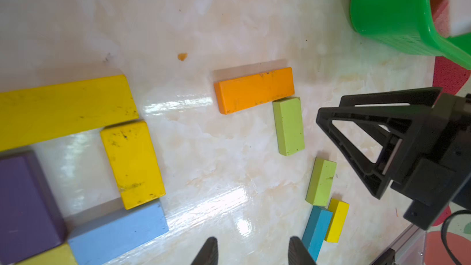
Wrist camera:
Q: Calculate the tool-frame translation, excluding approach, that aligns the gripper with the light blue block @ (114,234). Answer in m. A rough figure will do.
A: The alignment correction needed for the light blue block @ (114,234) in the gripper's own frame is 0.11m left and 0.04m down.
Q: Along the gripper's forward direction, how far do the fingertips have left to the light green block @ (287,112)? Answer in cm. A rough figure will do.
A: 14cm more.
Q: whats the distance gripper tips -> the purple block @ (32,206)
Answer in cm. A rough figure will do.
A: roughly 14cm
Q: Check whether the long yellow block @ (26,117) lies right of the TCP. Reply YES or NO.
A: NO.
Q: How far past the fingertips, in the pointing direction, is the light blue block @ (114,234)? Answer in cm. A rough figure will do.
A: 4cm in the pointing direction.
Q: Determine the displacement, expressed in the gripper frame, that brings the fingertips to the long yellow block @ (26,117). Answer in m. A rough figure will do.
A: Move the gripper 0.13m left, 0.05m up and 0.04m forward.
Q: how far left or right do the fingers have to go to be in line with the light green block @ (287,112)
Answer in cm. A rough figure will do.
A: 4cm right, approximately.
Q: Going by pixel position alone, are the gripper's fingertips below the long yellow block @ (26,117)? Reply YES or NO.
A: YES.
